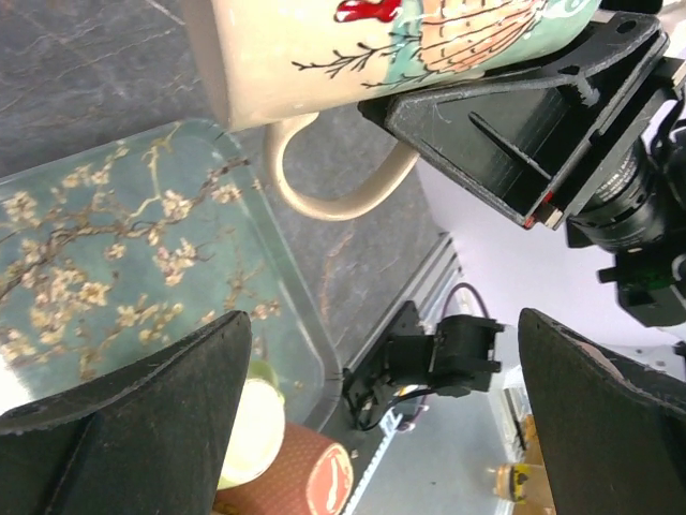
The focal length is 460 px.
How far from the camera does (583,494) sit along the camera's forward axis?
0.094 meters

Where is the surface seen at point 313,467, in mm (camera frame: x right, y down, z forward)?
(-19, 142, 315)

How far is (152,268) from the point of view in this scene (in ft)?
1.157

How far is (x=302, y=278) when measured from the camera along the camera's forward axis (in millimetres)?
465

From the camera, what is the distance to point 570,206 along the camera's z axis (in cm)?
20.3

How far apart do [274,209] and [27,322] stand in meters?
0.234

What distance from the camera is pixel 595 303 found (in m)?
0.742

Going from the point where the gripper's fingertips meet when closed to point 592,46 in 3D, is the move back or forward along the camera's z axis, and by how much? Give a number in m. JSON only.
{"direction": "forward", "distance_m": 0.038}

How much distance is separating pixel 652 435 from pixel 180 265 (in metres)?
0.350

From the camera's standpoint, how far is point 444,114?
0.180m

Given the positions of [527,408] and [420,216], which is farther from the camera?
[527,408]

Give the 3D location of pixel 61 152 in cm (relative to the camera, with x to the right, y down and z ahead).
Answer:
(-18.2, -6.8, 31.8)

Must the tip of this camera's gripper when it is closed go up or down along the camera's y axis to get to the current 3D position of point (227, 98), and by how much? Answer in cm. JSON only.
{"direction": "up", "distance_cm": 6.3}

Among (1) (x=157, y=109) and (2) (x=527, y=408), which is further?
(2) (x=527, y=408)

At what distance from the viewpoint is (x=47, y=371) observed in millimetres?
290

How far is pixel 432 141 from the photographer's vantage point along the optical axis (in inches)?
7.24

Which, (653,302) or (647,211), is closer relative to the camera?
(647,211)

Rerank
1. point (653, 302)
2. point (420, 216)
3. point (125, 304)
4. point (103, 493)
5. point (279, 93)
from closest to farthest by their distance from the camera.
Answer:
point (103, 493) < point (279, 93) < point (653, 302) < point (125, 304) < point (420, 216)

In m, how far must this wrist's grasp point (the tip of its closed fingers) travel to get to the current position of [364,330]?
0.432

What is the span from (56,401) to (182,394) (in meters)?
0.024

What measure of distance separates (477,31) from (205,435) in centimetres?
14.0

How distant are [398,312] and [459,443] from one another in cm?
28.8

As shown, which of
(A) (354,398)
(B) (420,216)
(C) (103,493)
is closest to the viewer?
(C) (103,493)

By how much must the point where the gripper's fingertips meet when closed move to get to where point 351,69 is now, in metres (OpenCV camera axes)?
(-0.010, -0.073, -0.015)

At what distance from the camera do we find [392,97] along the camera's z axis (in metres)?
0.173

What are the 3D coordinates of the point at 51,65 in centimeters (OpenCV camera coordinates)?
(-18.9, -12.5, 32.0)

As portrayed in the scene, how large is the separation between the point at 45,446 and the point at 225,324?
6.7 centimetres
